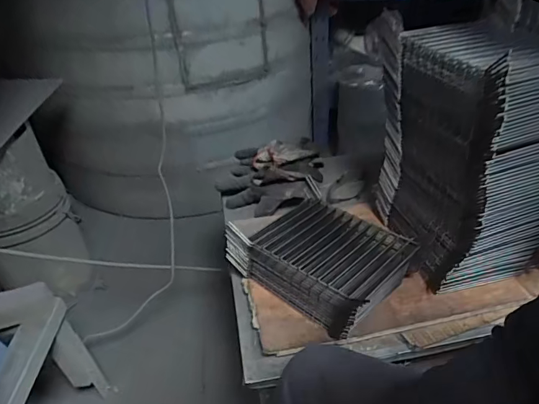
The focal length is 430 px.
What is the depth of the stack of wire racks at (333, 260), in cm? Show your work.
Endpoints: (230, 221), (365, 316)
Physical size ≈ 30.4 cm
Size in pixels = sqrt((365 - 230)^2 + (316 - 221)^2) = 165 px
Depth = focal length * physical size / size in pixels = 430 * 30.4 / 165 = 79.2 cm
